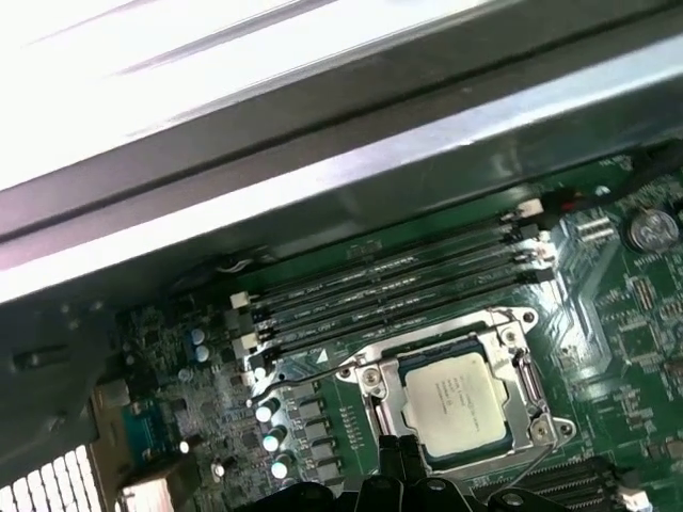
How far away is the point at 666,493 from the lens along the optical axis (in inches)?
7.71

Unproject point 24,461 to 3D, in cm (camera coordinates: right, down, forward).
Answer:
(-11.8, 7.5, 15.6)

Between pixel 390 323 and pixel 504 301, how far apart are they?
0.057 meters

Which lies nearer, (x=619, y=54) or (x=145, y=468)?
(x=619, y=54)

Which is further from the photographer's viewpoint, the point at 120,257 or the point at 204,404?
the point at 204,404

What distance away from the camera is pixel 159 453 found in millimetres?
217

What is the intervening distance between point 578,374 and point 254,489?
171 mm

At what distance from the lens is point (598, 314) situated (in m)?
0.202

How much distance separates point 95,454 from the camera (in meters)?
0.190

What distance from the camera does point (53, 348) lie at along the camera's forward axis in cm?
15.2

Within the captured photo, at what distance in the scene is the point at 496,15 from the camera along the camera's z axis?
0.211 ft

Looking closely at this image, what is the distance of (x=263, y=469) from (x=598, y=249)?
19.9 centimetres

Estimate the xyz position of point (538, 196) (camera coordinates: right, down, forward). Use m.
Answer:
(0.095, -0.031, 0.205)

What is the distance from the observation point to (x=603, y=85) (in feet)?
0.211

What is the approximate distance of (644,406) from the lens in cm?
19.9

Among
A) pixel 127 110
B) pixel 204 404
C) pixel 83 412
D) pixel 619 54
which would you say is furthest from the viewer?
pixel 127 110

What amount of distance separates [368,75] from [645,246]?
0.624 ft

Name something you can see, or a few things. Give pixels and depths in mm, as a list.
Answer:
- cover [519, 374]: 199 mm
- cpu [453, 396]: 200 mm
